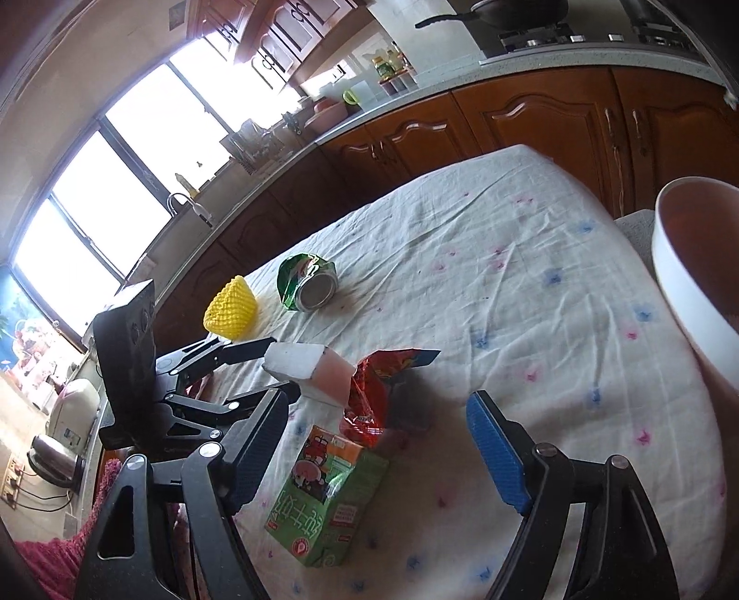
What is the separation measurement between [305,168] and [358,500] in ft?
4.84

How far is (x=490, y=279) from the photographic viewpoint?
0.685 feet

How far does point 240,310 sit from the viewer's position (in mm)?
412

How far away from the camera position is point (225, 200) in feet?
4.77

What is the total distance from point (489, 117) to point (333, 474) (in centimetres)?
82.4

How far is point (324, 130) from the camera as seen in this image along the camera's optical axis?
5.037ft

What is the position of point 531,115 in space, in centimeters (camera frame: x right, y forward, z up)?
(37.8, 47.9, 48.6)

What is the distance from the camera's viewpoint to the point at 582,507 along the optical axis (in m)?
0.08

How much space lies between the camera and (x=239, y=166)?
1425 millimetres

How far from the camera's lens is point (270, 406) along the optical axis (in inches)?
4.06

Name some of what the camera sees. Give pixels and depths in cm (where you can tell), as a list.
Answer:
- yellow foam net (231,305)
- wrapper (374,393): 14.8 cm
- carton (324,499): 13.4 cm
- block (310,369): 18.4 cm
- pink bin (688,286)
- crushed green can (307,282): 29.3 cm

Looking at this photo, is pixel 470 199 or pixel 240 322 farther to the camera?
pixel 240 322

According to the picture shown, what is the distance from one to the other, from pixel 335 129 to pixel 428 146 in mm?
581

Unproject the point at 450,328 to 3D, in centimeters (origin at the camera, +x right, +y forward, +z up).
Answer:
(5.5, 20.3, -0.8)

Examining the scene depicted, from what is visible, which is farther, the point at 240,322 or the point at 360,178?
the point at 360,178

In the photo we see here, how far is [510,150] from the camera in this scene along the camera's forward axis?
0.32 m

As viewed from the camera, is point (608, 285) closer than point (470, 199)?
Yes

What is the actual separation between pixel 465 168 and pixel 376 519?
0.40 m
